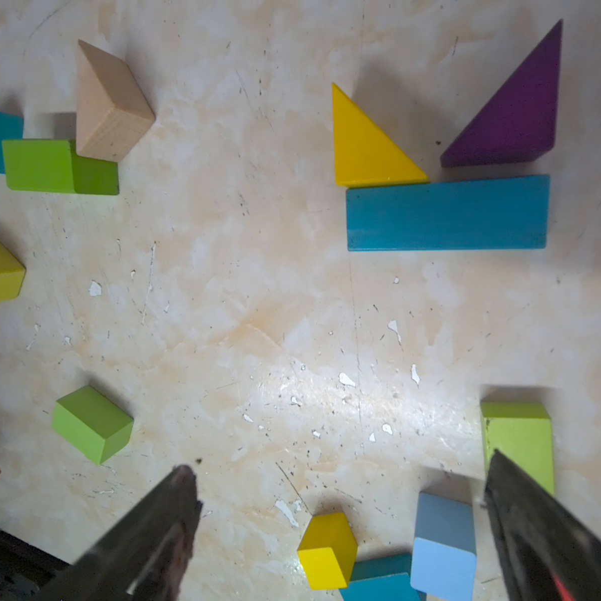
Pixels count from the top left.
Q: If the flat teal bar near (445, 213) were knocked straight sideways toward the farther of the photo's left and right edges, which edge would it head for, right or left?
A: left
Q: Relative to the flat teal bar near (445, 213), does the gripper go away from or toward it when sliding slightly left in the camera's view?
A: away from
